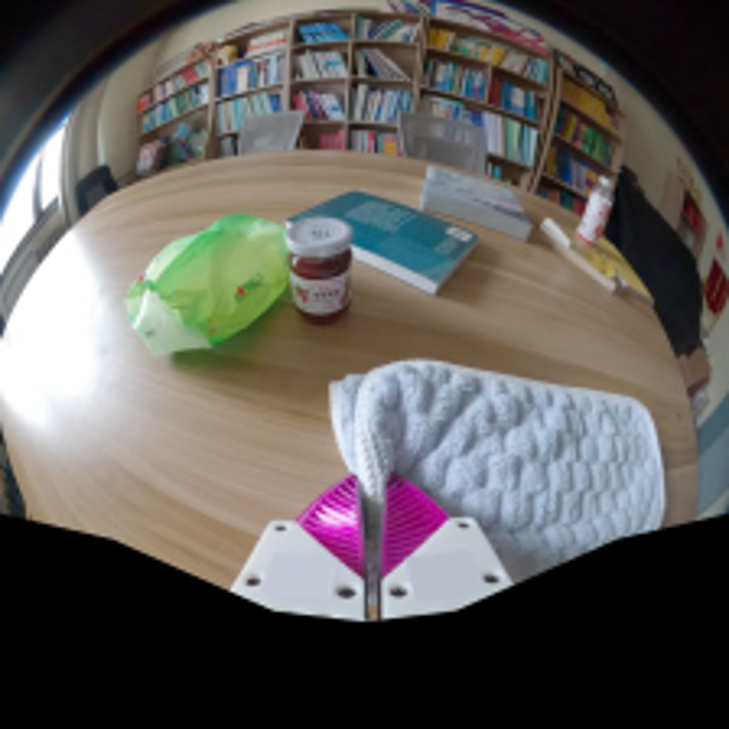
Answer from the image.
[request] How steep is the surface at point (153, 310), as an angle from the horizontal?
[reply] 59 deg
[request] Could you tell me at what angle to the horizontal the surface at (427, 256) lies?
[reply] 1 deg
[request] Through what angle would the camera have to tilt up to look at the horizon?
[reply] 55 deg
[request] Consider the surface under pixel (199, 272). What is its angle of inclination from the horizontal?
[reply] 58 deg
